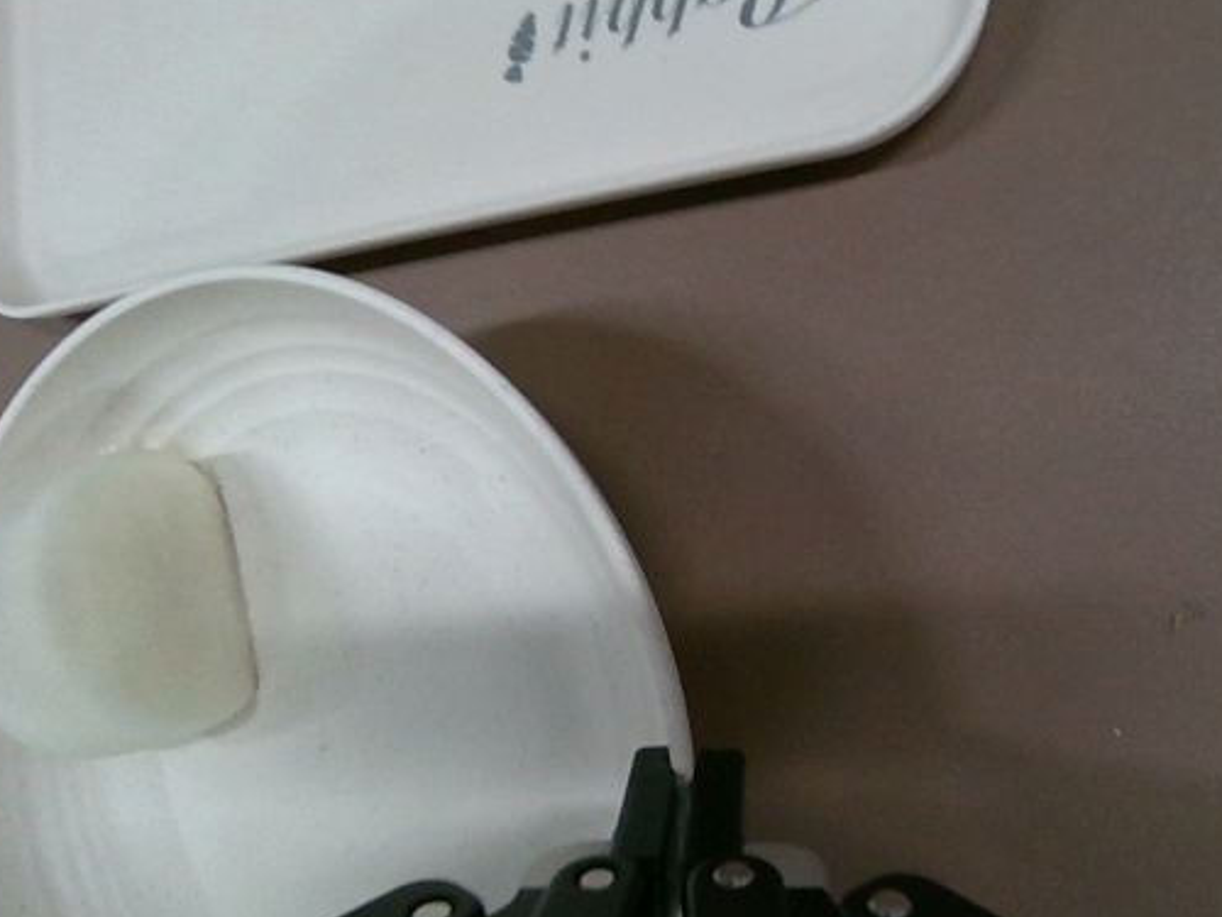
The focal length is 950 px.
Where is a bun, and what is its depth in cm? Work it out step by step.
Position in the image: (106, 602)
Endpoints: (72, 467), (125, 751)
Apparent span = √((125 − 72)² + (751 − 467)²) = 289 px
Real span ≈ 5.9 cm
Distance from the camera = focal length × real span ÷ apparent span = 950 × 5.9 ÷ 289 = 19.4 cm
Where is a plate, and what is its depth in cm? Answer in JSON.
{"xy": [426, 698], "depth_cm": 20.0}
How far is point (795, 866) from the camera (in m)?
0.188
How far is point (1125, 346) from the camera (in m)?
0.179
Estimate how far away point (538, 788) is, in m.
0.190
